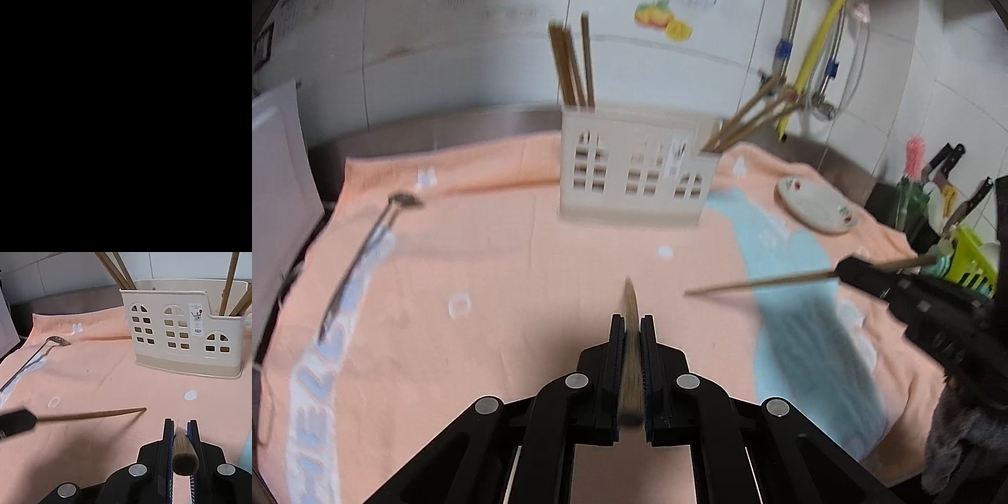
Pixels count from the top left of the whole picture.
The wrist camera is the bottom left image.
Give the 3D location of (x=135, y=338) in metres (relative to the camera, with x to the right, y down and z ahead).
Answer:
(0.015, -0.069, 0.394)

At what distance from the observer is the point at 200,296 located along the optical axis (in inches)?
10.77

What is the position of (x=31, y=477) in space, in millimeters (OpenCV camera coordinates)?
(-135, 134, 272)

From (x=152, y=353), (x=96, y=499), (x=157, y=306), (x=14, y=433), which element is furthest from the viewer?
(x=152, y=353)

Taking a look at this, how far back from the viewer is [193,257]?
0.400 meters

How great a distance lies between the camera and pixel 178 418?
298mm

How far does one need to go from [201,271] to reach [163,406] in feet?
0.955

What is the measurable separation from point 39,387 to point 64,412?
0.107m

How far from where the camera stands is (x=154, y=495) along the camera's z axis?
0.066 m

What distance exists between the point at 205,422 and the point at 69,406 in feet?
0.720

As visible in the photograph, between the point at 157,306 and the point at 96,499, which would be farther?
the point at 157,306

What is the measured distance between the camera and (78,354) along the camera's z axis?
0.503m

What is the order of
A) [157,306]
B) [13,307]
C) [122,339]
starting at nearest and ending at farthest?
[157,306], [122,339], [13,307]

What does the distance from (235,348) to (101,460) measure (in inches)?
9.55

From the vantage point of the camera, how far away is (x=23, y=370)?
1.597ft

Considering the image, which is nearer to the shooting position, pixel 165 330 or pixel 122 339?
pixel 165 330

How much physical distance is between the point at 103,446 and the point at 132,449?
0.130 ft

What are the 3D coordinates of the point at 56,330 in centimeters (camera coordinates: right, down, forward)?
(-20.0, -12.9, 61.3)

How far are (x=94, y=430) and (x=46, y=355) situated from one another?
0.938 ft

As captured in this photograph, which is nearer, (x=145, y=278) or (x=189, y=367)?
(x=189, y=367)

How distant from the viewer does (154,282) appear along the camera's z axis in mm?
370

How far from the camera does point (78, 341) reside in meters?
0.548

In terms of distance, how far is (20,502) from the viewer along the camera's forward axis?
243mm
